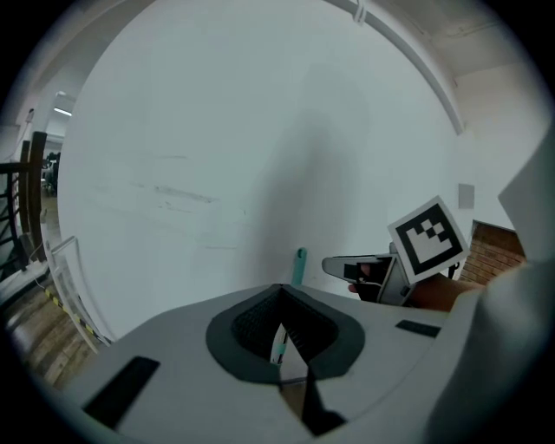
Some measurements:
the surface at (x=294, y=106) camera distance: 23cm.
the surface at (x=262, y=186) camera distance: 26cm.
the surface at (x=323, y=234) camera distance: 30cm.
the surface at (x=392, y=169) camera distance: 30cm.
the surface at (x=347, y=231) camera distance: 31cm.
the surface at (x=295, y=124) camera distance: 24cm.
